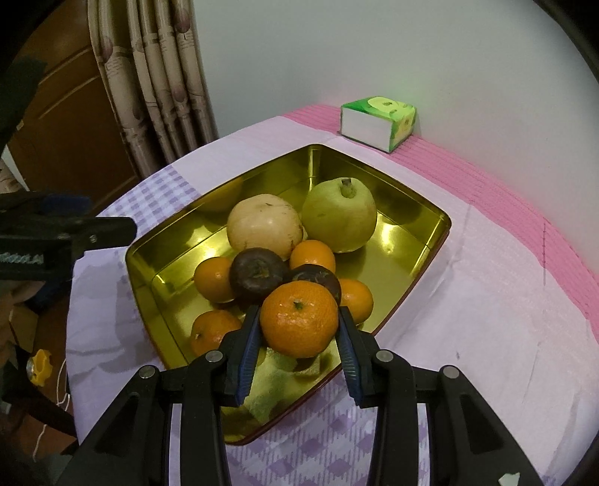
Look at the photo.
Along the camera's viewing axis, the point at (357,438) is 11cm out.
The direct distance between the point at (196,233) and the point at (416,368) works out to 21cm.
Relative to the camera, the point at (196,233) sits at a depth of 21cm.
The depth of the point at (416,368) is 7cm.
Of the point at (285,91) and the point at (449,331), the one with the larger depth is the point at (285,91).
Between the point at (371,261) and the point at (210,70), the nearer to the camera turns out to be the point at (371,261).
